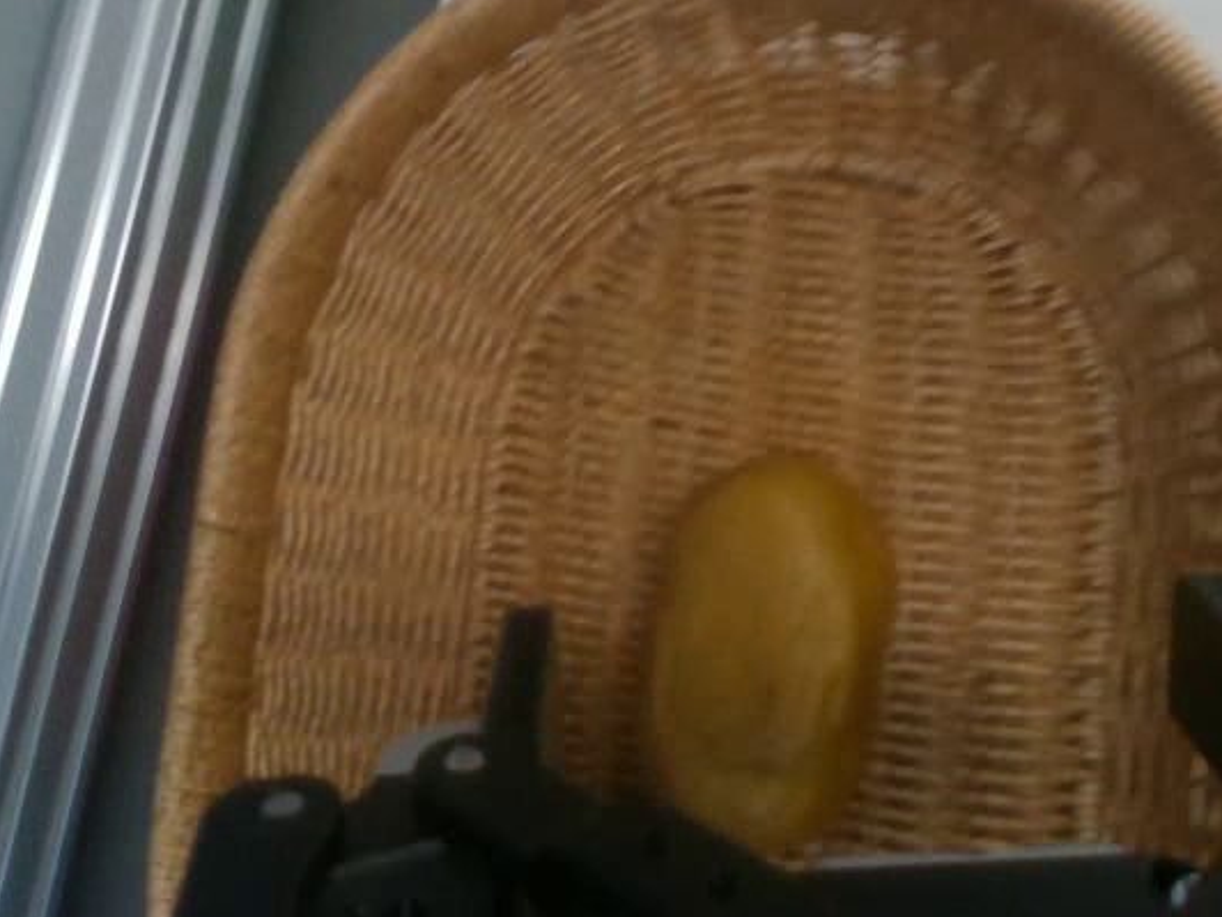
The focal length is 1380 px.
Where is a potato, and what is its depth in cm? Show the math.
Location: (768, 642)
Opposite edges: (653, 626), (877, 676)
Span in pixels = sqrt((877 - 653)^2 + (676 - 626)^2) = 230 px
Real span: about 5.6 cm
Depth = focal length * real span / span in pixels = 1380 * 5.6 / 230 = 33.6 cm
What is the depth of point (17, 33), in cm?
47.8
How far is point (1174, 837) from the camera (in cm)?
31.4
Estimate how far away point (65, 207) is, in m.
0.47
